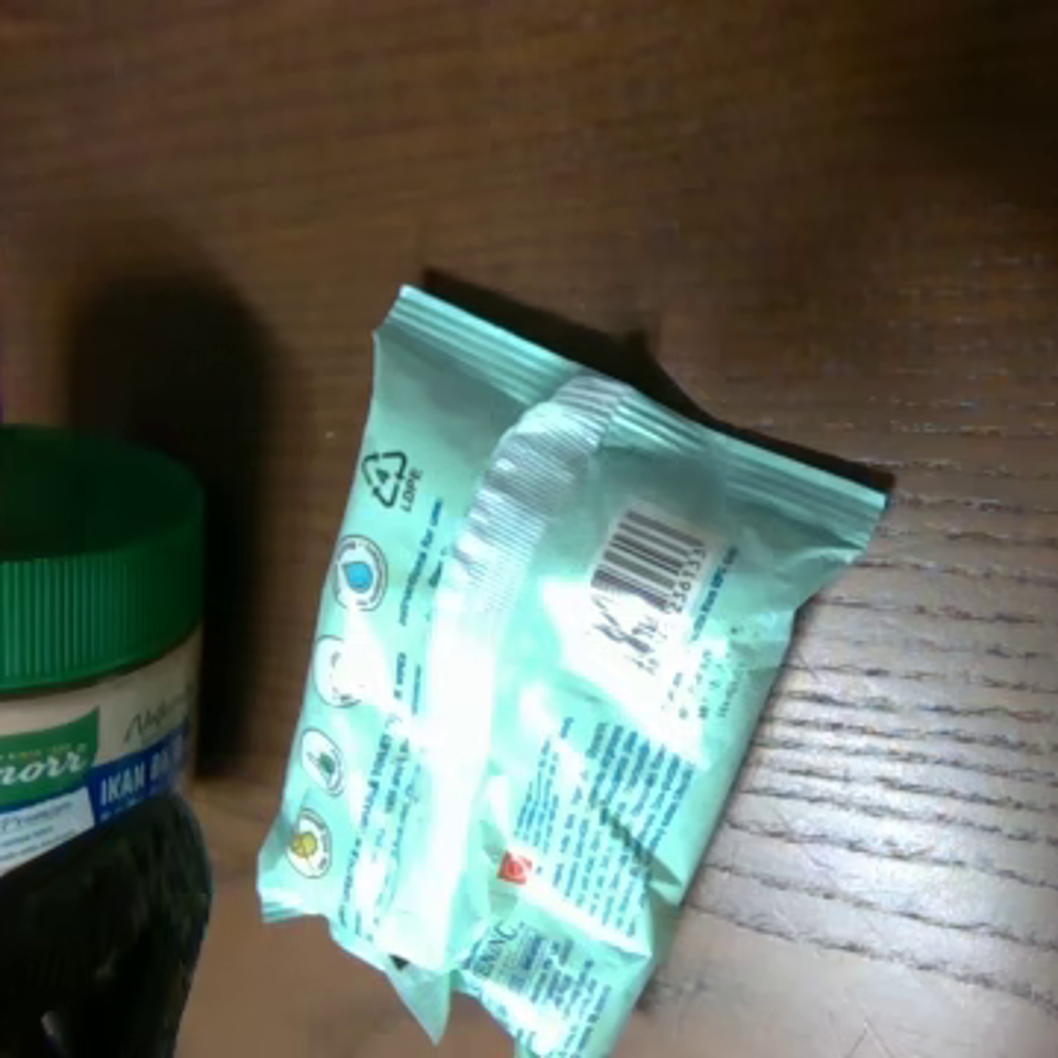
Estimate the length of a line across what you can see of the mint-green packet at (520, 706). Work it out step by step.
Actual size ≈ 7.5 cm
Edges: (317, 617), (724, 795)
Apparent size = √((724 − 317)² + (795 − 617)²) = 444 px
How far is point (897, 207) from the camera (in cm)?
13.1
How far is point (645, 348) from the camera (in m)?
0.151
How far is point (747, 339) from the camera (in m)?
0.144
